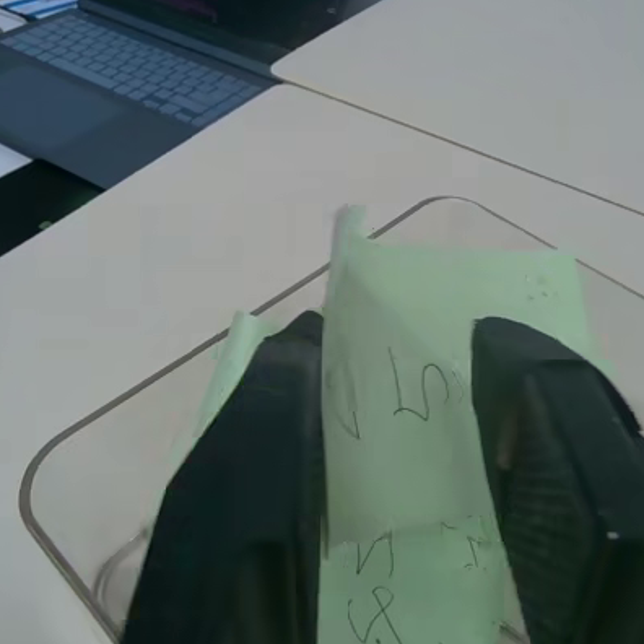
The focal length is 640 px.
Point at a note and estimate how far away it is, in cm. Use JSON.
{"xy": [404, 306], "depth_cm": 10.6}
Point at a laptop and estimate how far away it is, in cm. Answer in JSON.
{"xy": [197, 49], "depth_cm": 73.5}
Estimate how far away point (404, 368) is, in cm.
10.0
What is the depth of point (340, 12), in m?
0.644
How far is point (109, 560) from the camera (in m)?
0.188
